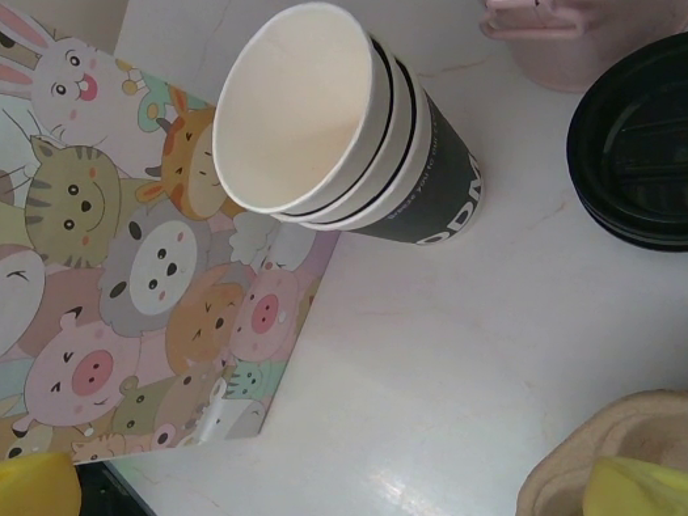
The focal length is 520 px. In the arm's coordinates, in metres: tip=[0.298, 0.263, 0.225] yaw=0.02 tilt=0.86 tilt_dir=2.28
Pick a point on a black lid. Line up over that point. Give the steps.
Black lid: at (658, 131)
Spot straight below the gripper: (579, 415)
Offset right in the picture ~ 0.048 m
Offset up in the picture ~ 0.130 m
Picture right, in the arm's axes = (cos(yaw), sin(yaw)) = (cos(0.02), sin(0.02)) = (1.000, 0.020)
Picture up, in the arm's axes = (-sin(yaw), cos(yaw)) = (-0.020, 1.000)
Move = offset right * picture right + offset up * picture up = 0.048 * (1.000, 0.020) + 0.130 * (-0.020, 1.000) = (0.045, 0.131) m
Target = tip + move = (0.298, 0.263) + (0.045, 0.131) = (0.343, 0.394) m
Distance to move = sqrt(0.045**2 + 0.131**2) = 0.139 m
Lined up already (within 0.02 m)? 0.139 >= 0.02, so no
